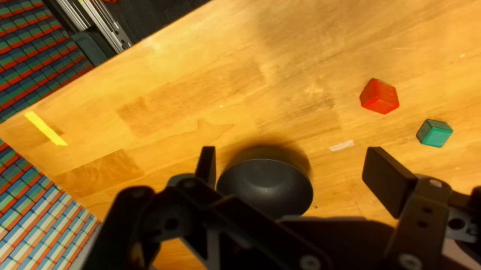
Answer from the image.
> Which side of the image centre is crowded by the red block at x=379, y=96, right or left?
Right.
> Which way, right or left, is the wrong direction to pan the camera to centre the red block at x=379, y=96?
Left.
